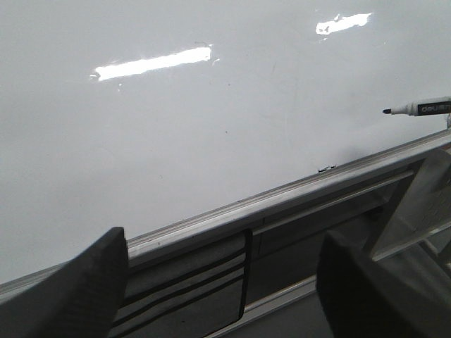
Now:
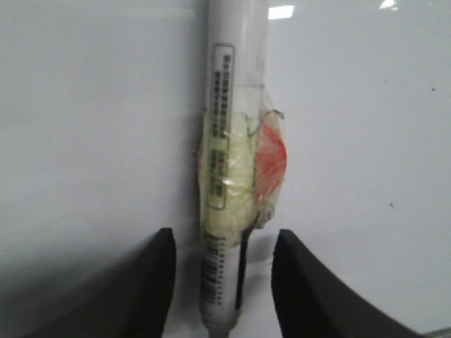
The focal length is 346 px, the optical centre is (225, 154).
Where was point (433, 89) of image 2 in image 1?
[231, 83]
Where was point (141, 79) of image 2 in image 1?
[120, 89]
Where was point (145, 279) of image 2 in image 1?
on the gripper
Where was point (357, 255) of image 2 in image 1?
[219, 154]
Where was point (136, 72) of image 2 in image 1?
[118, 87]
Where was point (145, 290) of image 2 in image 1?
on the gripper
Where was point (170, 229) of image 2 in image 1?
on the gripper
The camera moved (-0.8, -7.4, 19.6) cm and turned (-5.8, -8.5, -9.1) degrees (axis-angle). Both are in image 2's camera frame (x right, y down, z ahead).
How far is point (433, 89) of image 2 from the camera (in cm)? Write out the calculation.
In image 1: (231, 83)
Lens distortion: small
Corrected for the turn = (231, 83) rotated by (5.8, 8.5, 9.1) degrees = (298, 50)
Parallax in x = 298 - 433 = -135 px
Pixels from centre = 298 - 225 = 73 px
Depth = (focal length · move right - pixels from centre · move ahead) / parallax = (346 · (-0.8) - 73 · 19.6) / (-135) = (-276.8 - 1430.8) / (-135) = -1707.6 / (-135) = 12.6 cm
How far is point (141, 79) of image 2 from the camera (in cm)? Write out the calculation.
In image 1: (120, 89)
Lens distortion: small
Corrected for the turn = (120, 89) rotated by (5.8, 8.5, 9.1) degrees = (186, 43)
Parallax in x = 186 - 141 = 45 px
Pixels from centre = 186 - 225 = -39 px
Depth = (focal length · move right - pixels from centre · move ahead) / parallax = (346 · (-0.8) - (-39) · 19.6) / 45 = (-276.8 - (-764.4)) / 45 = 487.6 / 45 = 10.8 cm
